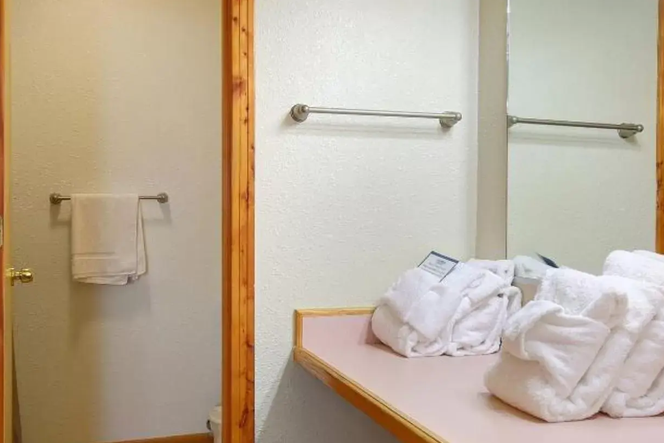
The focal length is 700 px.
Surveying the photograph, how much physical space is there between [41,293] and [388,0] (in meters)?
2.02

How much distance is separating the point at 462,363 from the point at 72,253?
2.05 m

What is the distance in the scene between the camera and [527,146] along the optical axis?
1.86 metres

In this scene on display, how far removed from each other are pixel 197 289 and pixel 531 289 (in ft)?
6.30

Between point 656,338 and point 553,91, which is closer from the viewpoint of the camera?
point 656,338

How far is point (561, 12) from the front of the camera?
174 cm

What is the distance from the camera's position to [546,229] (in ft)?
5.87

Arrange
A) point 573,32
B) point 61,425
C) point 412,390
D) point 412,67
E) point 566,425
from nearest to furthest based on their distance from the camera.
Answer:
point 566,425, point 412,390, point 573,32, point 412,67, point 61,425

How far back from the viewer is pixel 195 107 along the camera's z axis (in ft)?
10.7

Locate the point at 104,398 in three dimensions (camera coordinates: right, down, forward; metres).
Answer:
(-1.00, 0.78, 3.19)

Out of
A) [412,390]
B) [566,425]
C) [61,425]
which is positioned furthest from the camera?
[61,425]

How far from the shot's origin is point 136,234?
3121mm

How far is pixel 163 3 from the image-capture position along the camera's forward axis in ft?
10.5

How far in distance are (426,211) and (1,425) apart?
1.27 metres

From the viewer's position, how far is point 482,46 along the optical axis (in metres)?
2.07

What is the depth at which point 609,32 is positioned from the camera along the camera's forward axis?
5.24 ft

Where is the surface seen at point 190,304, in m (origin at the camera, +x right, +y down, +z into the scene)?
(-0.64, 0.38, 3.30)

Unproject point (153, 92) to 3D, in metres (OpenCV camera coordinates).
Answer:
(-0.79, -0.58, 3.21)

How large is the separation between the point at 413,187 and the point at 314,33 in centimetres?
52

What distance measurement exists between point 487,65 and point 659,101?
67 cm

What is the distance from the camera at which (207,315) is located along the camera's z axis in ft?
10.9

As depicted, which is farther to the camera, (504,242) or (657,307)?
(504,242)

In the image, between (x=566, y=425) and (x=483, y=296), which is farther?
(x=483, y=296)
